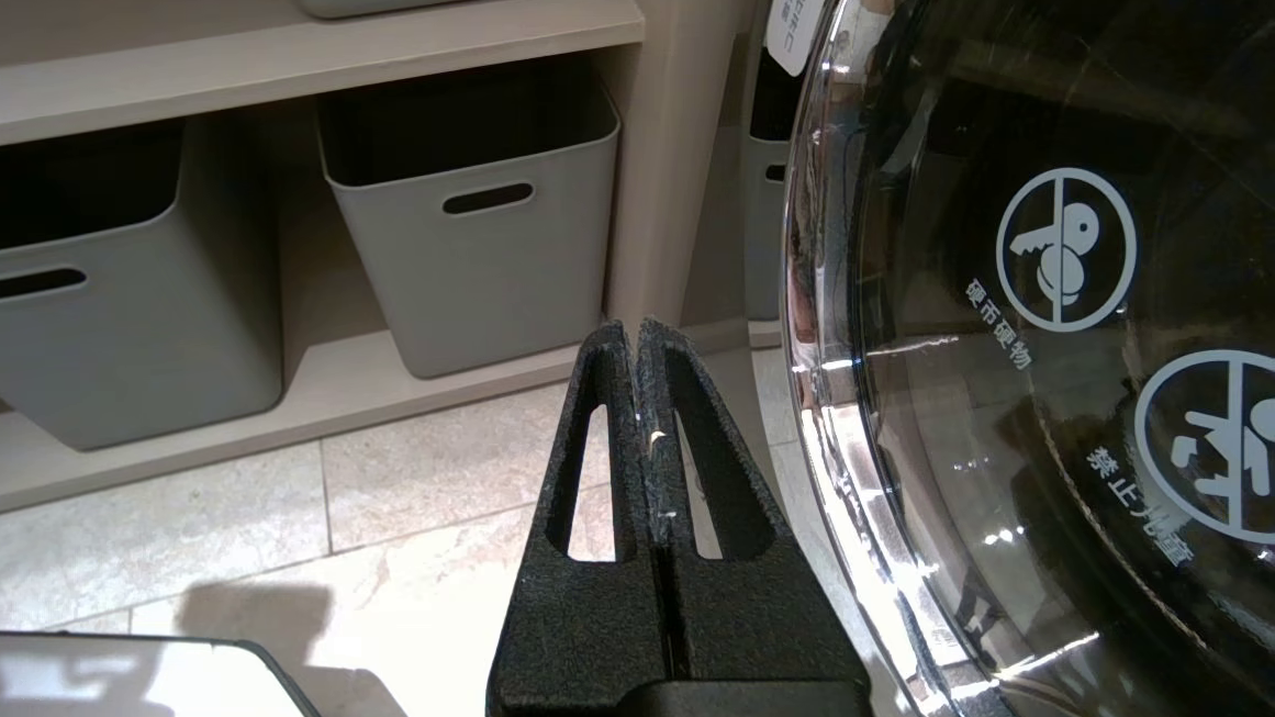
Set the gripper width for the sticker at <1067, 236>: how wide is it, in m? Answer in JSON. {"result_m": 0.043}
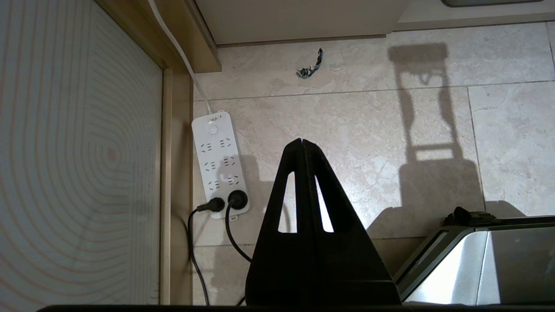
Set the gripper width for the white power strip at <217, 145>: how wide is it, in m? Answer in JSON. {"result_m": 0.088}
